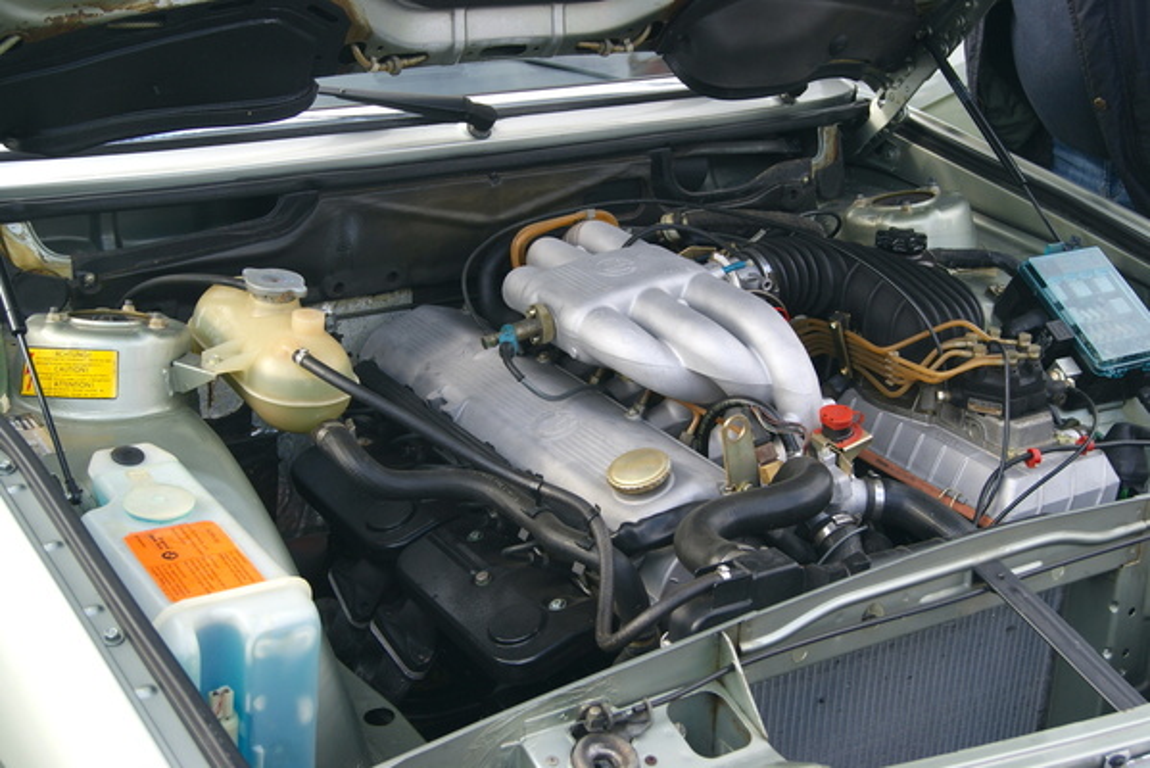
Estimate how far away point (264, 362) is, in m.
1.663
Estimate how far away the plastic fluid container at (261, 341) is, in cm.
172.6
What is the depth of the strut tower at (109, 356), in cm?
164.7
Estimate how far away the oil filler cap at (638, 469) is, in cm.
160.5
